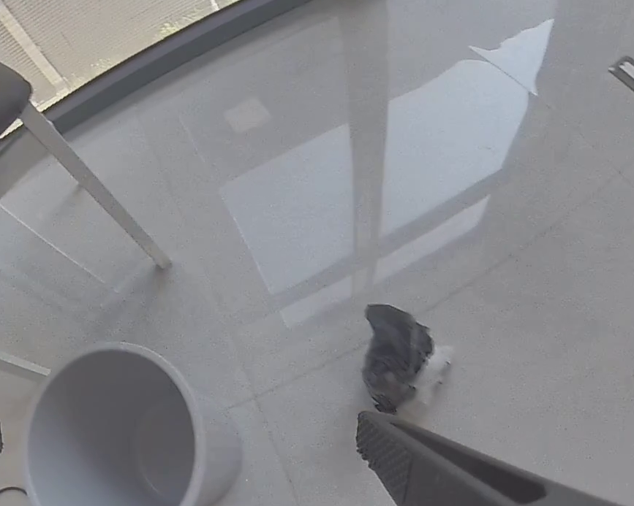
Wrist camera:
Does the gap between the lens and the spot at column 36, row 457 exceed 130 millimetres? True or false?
True.
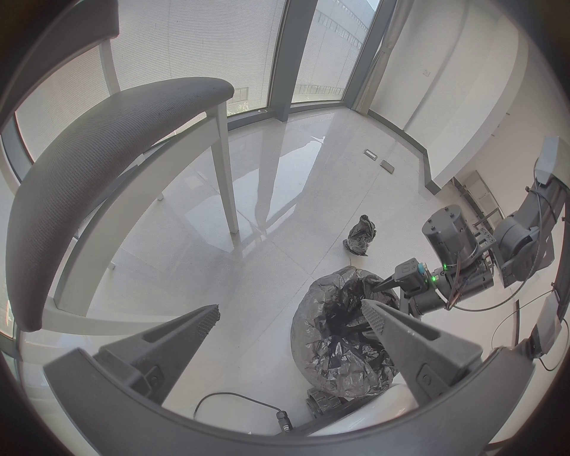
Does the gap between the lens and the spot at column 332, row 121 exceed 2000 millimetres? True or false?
False.
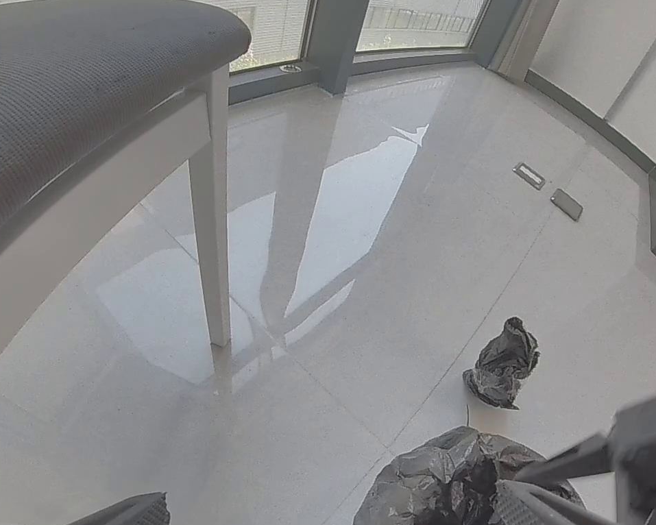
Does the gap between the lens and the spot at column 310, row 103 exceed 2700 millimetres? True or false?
False.
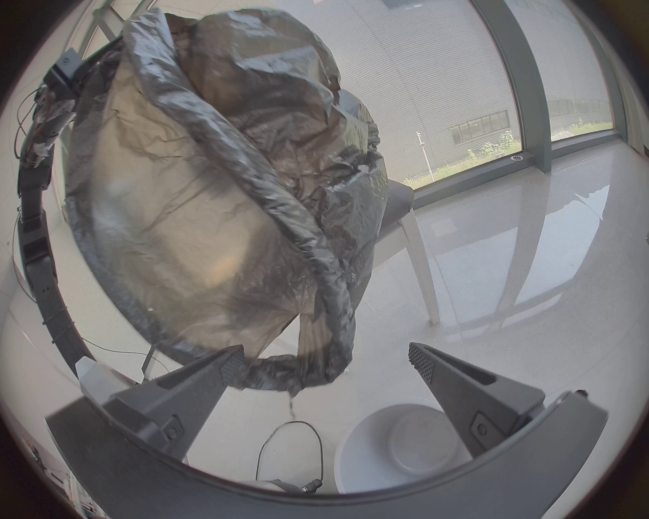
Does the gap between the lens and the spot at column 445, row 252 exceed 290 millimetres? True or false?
True.
